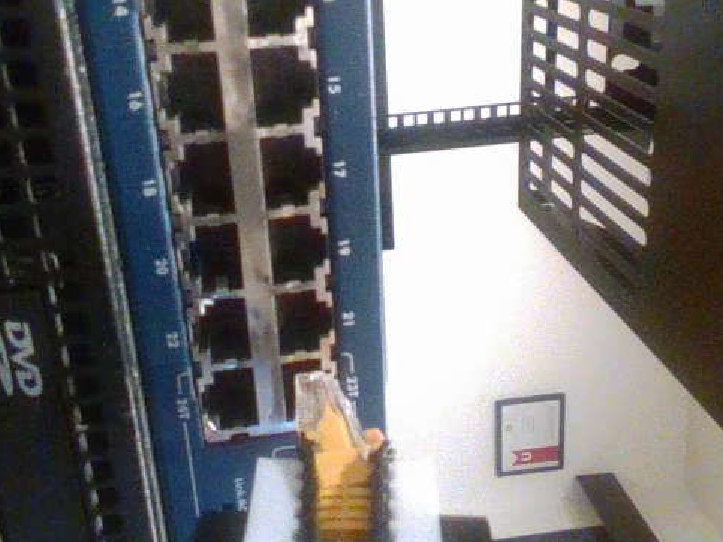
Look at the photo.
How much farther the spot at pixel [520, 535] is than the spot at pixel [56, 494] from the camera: 273 centimetres.
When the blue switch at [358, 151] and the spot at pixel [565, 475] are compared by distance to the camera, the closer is the blue switch at [358, 151].
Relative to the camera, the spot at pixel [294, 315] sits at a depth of 16 centimetres.
